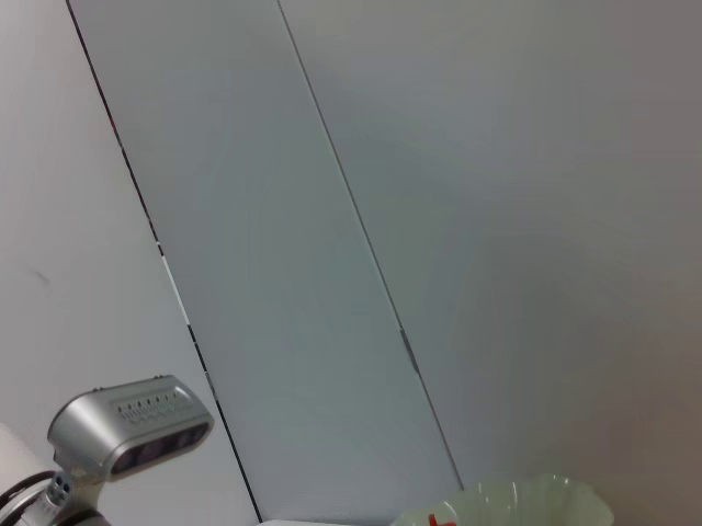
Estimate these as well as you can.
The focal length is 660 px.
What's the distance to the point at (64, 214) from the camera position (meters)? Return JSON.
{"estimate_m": 0.896}
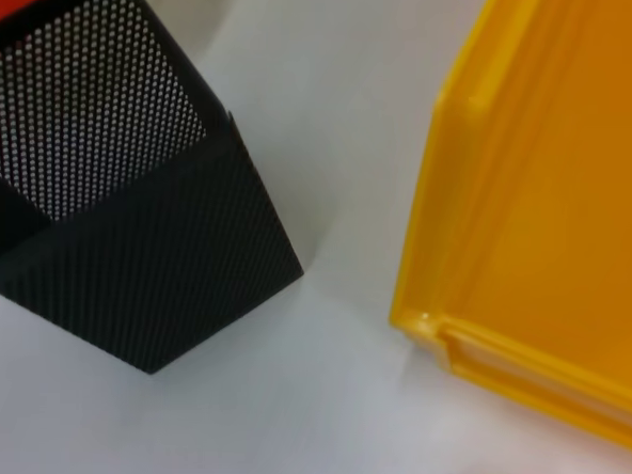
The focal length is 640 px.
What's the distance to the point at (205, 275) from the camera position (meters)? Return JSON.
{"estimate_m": 0.208}
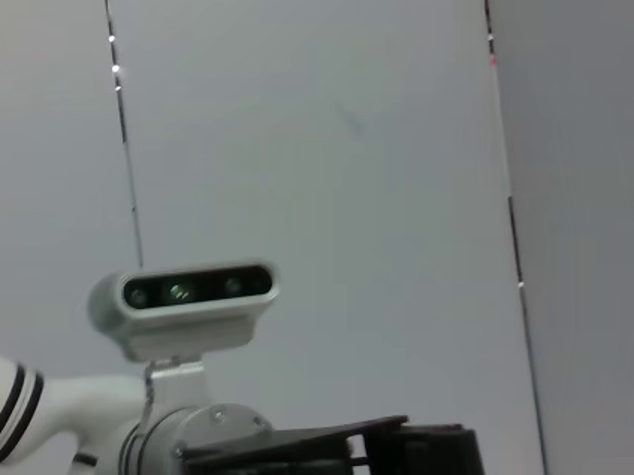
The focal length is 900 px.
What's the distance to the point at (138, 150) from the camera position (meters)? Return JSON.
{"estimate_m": 0.850}
